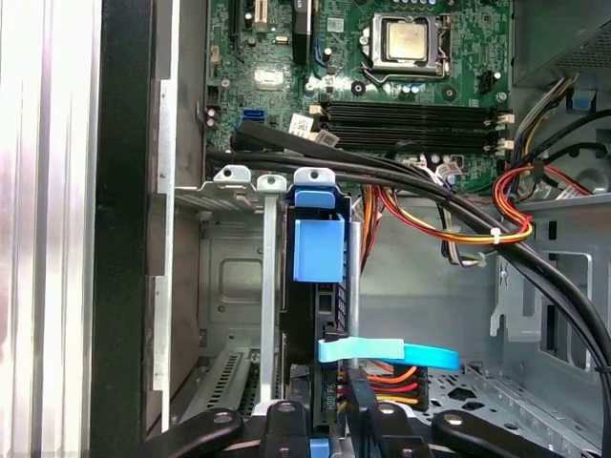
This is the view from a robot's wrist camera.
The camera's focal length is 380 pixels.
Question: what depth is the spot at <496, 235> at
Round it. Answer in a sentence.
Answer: From where the picture was taken, the spot at <496, 235> is about 9 inches away.

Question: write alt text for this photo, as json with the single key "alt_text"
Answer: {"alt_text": "view into an open computer case with a green circuit board, bundled cables and a blue-latched part near the dark gripper"}

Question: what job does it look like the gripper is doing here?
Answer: it seems to be handling a blue-latched part, maybe a drive, inside an open computer case.

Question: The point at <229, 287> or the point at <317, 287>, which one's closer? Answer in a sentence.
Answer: The nearer to the camera, of the point at <317, 287> and the point at <229, 287>, is the point at <317, 287>.

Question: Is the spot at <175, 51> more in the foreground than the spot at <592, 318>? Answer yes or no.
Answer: yes

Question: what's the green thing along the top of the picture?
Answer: a computer motherboard

